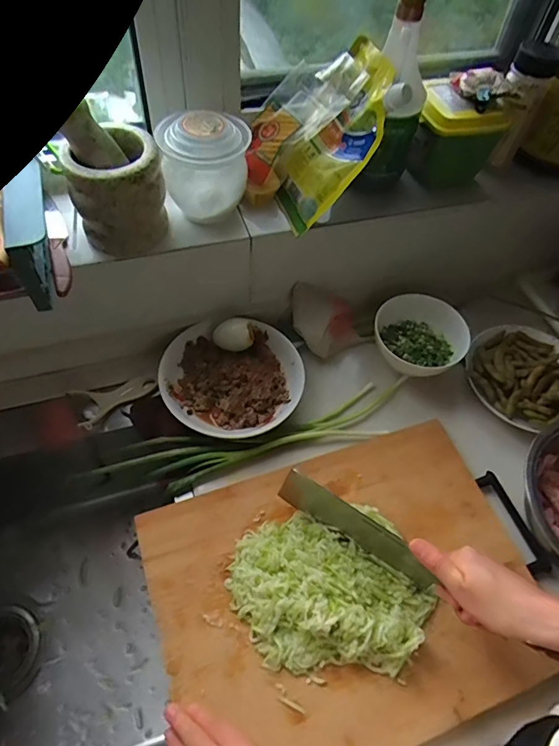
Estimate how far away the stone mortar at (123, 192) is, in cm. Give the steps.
Edges: (113, 123), (113, 258)
Physical span ≈ 15.2 cm
Span in the image = 258 - 123 = 135 px
Focal length ≈ 480 px
Depth = focal length · physical span / span in the image = 480 · 15.2 / 135 = 54.0 cm
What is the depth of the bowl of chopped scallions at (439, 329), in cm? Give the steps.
Edges: (374, 337), (471, 337)
Physical span ≈ 13.9 cm
Span in the image = 471 - 374 = 97 px
Depth = focal length · physical span / span in the image = 480 · 13.9 / 97 = 68.8 cm
